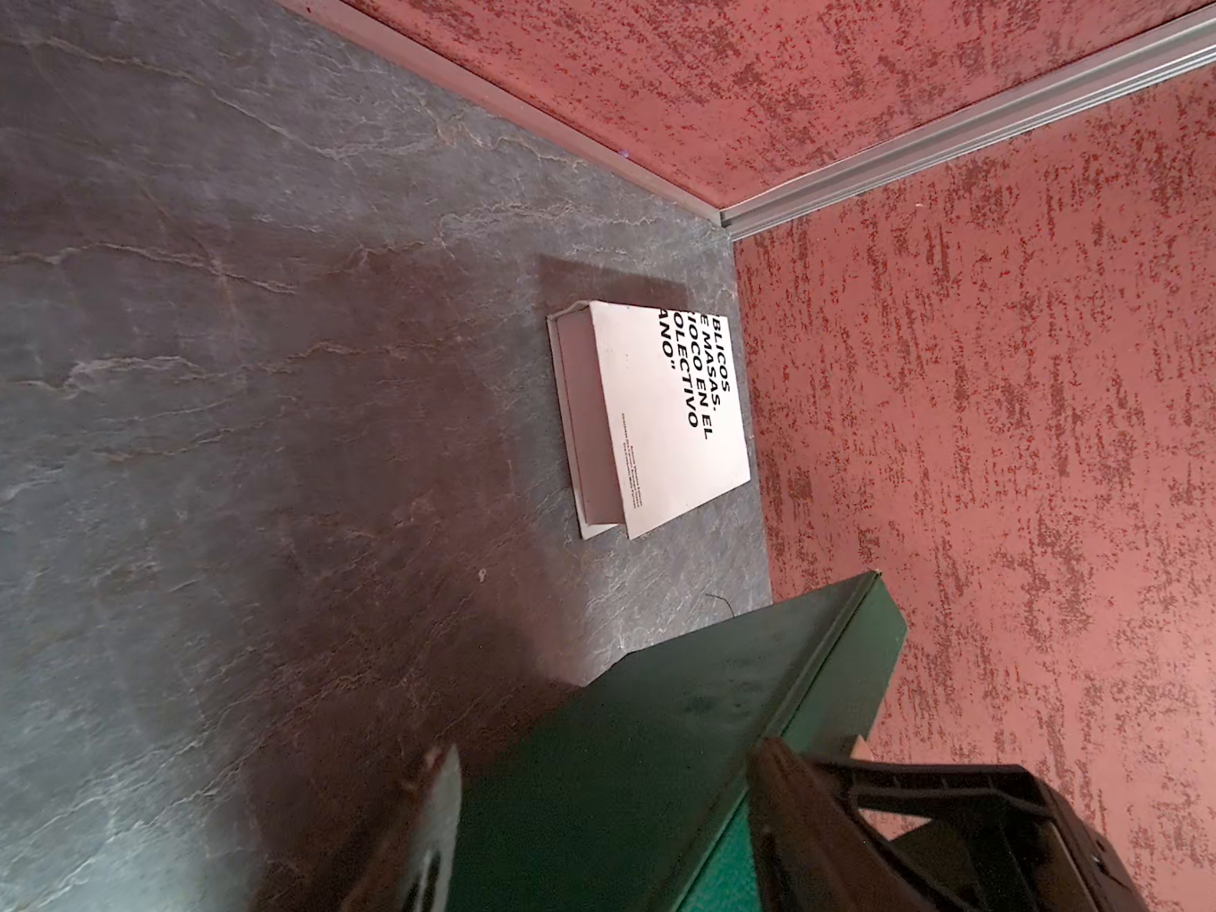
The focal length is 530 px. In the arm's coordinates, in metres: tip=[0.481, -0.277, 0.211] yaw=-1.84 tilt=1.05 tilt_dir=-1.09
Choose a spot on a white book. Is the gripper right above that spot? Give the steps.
White book: pixel (645, 379)
Spot straight below the gripper: (222, 654)
Gap right in the picture ≈ 0.243 m
Gap up in the picture ≈ 0.161 m
Picture right, in the arm's axes = (cos(yaw), sin(yaw)) = (cos(-1.84), sin(-1.84)) = (-0.266, -0.964)
Picture up, in the arm's axes = (-sin(yaw), cos(yaw)) = (0.964, -0.266)
Move = gap right × picture right + gap up × picture up = 0.243 × (-0.266, -0.964) + 0.161 × (0.964, -0.266) = (0.091, -0.277) m
Goal = tip + move = (0.481, -0.277) + (0.091, -0.277) = (0.572, -0.554) m
Distance to move = √(0.091² + (-0.277)²) = 0.292 m
Lined up (within 0.02 m)? 0.292 ≥ 0.02, so no
